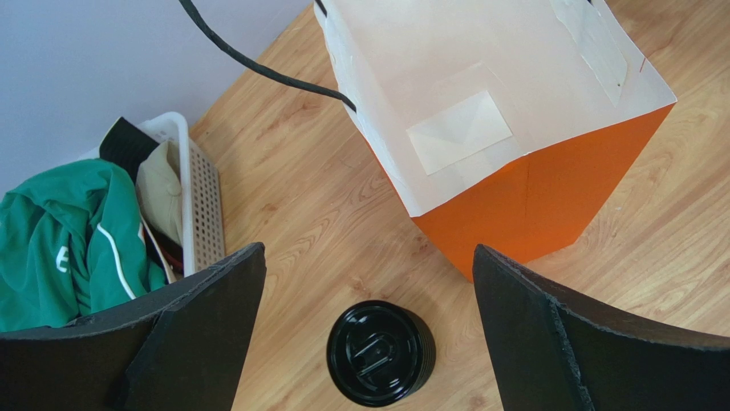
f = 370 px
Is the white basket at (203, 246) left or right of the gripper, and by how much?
21.0 centimetres left

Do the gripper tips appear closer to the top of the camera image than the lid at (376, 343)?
yes

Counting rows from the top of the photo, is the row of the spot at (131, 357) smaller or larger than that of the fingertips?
larger

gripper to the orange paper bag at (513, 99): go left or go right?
right

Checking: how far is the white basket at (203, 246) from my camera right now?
approximately 46.3 centimetres

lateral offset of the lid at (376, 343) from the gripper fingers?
0.6 centimetres right

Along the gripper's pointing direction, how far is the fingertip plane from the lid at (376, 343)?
approximately 4.3 centimetres

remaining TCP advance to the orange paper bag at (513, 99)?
approximately 29.2 centimetres

